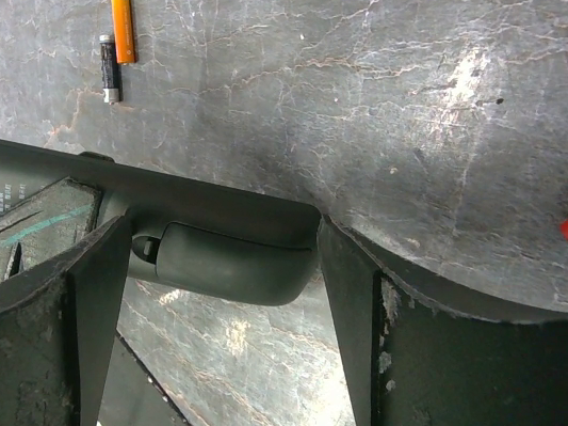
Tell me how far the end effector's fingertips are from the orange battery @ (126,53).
0.143 m.
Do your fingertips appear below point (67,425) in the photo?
No.
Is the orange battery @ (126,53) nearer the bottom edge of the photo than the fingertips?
No.
